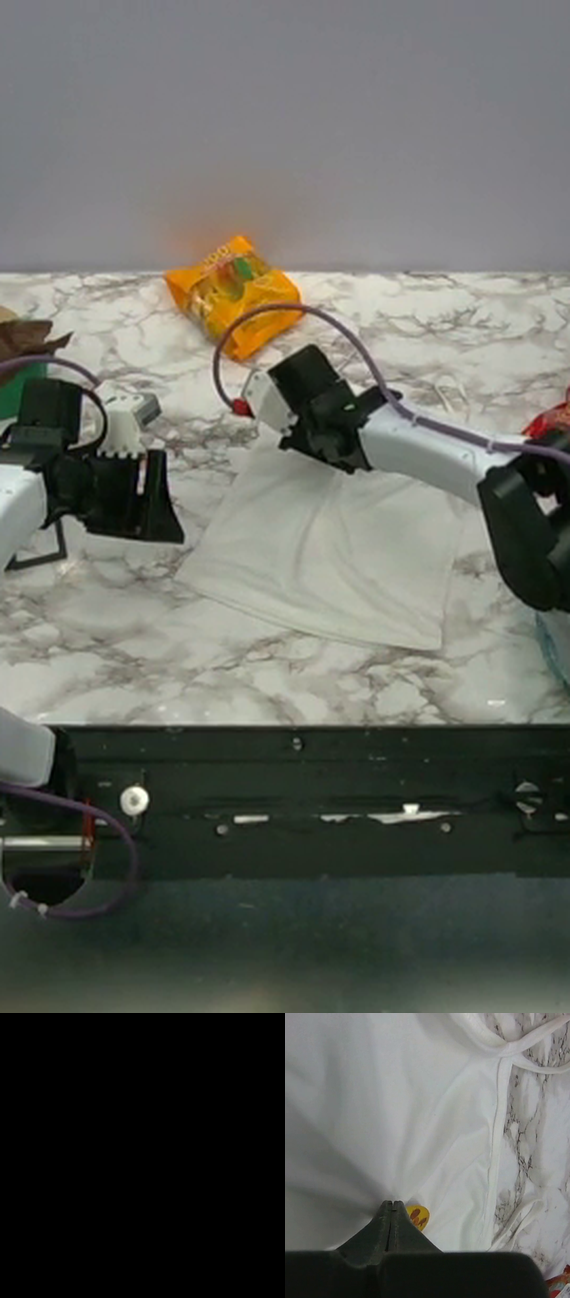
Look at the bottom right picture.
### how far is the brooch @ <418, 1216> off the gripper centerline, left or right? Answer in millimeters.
16 to the right

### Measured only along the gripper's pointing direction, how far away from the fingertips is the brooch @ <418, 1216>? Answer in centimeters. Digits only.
0.5

